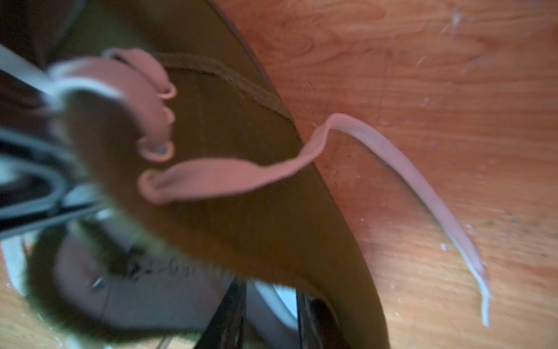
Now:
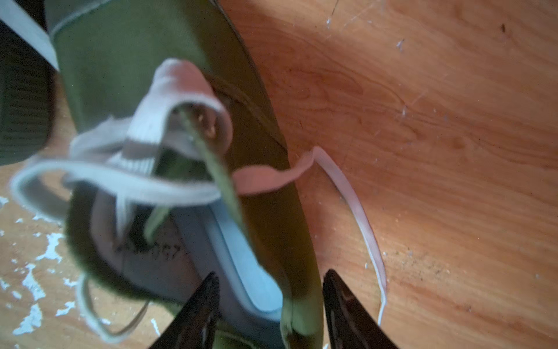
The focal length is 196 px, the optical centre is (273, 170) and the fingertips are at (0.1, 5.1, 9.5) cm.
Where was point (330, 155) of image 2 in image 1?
[355, 114]
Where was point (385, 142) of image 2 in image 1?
[435, 71]
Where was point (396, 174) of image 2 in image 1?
[463, 111]
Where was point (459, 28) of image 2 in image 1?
out of view
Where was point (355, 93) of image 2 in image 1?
[374, 20]
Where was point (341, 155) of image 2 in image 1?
[373, 107]
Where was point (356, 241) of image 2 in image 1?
[420, 217]
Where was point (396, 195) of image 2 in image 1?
[471, 141]
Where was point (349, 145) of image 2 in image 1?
[382, 92]
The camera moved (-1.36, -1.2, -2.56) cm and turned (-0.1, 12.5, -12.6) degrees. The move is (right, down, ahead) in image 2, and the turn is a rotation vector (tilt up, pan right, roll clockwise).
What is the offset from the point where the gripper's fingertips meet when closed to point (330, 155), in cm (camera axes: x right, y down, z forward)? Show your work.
In image 1: (355, 114)
Lens distortion: small, but non-square pixels can throw off triangulation
Depth ≈ 14.6 cm
Right of the camera = (x - centre x) * depth / focal length = (330 - 273) * 14.6 / 196 = 4.2 cm
Down from the camera = (y - centre y) * depth / focal length = (155 - 170) * 14.6 / 196 = -1.1 cm
From the fingertips = (right, down, depth) - fingertips = (4.2, -1.1, 14.6) - (0.1, 5.1, 9.5) = (4.1, -6.2, 5.1) cm
If I closed now, would that point be between the fingertips? no
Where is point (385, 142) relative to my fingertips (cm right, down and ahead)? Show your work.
In image 1: (435, 71)
Lens distortion: small, but non-square pixels can throw off triangulation
Depth ≈ 14.4 cm
Right of the camera ≈ 8.3 cm
Down from the camera ≈ -1.9 cm
From the fingertips = (right, down, depth) - fingertips = (8.3, -1.9, 14.4) - (0.1, 5.1, 9.5) = (8.2, -7.0, 4.9) cm
If I closed now, would that point be between the fingertips? no
